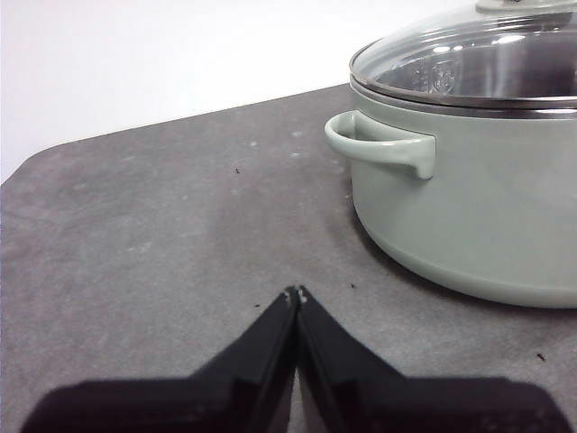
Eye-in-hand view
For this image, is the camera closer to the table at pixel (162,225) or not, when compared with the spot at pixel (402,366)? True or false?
False
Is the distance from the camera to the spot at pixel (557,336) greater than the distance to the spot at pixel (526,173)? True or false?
True
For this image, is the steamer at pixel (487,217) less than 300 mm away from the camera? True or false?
True
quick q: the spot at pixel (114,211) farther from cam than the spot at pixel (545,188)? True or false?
True
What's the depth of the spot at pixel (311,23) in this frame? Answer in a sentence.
It's roughly 716 mm from the lens.
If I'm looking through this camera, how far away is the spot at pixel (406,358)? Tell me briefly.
246 mm, roughly.
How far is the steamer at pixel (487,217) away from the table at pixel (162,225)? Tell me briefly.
Straight line: 321 mm.
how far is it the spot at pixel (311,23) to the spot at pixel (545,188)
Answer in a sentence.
It comes to 619 mm.
